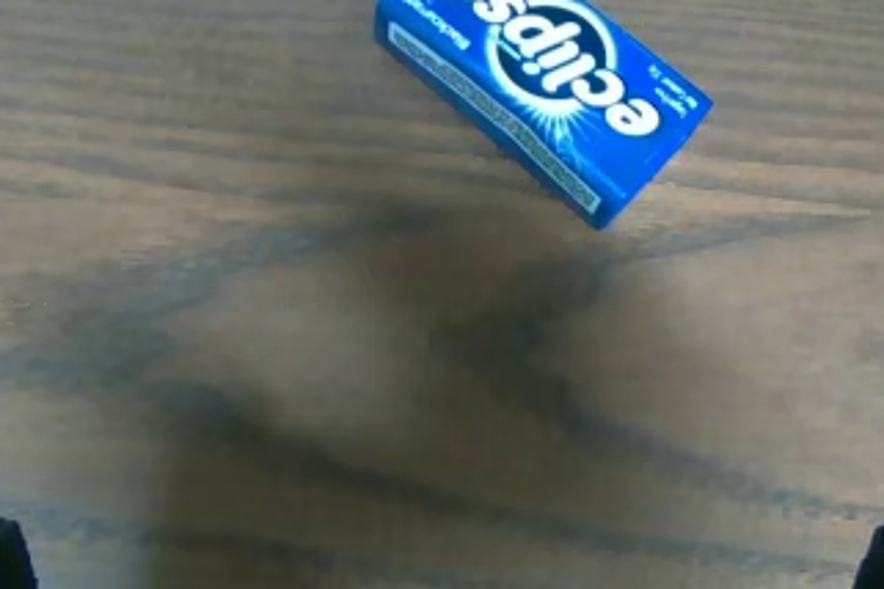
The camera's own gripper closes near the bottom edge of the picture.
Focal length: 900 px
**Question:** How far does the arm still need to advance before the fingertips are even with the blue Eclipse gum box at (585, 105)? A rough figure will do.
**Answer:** 0.13 metres.

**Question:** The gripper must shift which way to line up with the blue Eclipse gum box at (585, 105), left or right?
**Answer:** Right.

